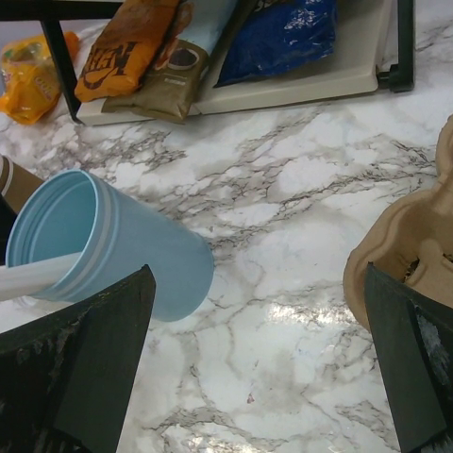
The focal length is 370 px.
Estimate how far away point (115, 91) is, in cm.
50.0
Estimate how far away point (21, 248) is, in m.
0.316
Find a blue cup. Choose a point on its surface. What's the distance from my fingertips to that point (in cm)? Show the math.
Where the fingertips would meet: pixel (257, 277), depth ≈ 14.9 cm
Blue cup: pixel (75, 214), depth ≈ 34.8 cm
Ahead = object depth − fingertip depth = 34.8 − 14.9 = 19.9 cm
Right of the fingertips ≈ -17.9 cm
Down from the fingertips ≈ -3.3 cm
Distance = √(ahead² + right² + down²) = √(19.9² + (-17.9)² + (-3.3)²) = 27.0 cm
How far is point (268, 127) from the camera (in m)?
0.438
